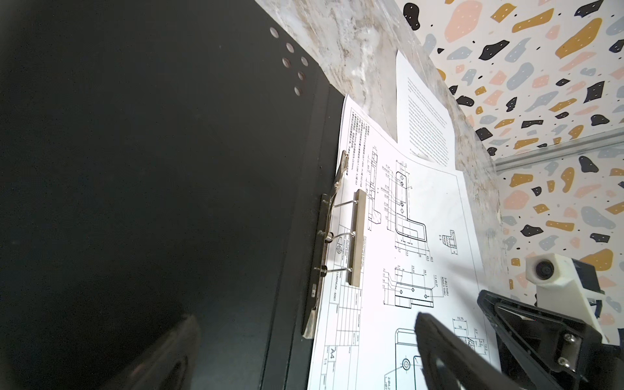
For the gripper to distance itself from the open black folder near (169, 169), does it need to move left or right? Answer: Right.
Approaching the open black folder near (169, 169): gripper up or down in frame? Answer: Up.
